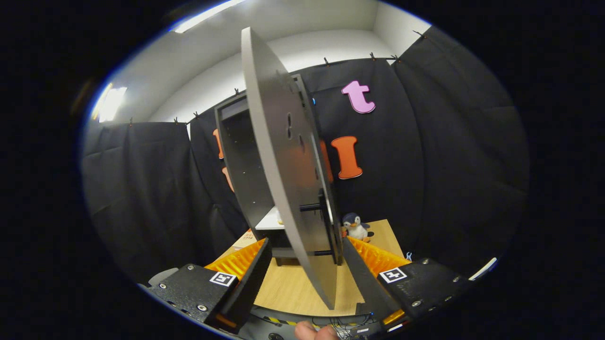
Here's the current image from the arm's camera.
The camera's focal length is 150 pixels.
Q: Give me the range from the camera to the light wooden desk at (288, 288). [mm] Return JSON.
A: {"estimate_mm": 478}
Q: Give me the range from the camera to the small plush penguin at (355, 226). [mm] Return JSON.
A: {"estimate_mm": 683}
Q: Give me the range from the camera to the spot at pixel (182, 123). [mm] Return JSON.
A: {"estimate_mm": 923}
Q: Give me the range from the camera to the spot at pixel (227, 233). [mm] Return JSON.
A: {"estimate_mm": 1004}
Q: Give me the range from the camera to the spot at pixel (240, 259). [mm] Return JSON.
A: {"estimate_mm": 100}
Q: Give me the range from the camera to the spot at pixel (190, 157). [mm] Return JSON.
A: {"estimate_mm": 977}
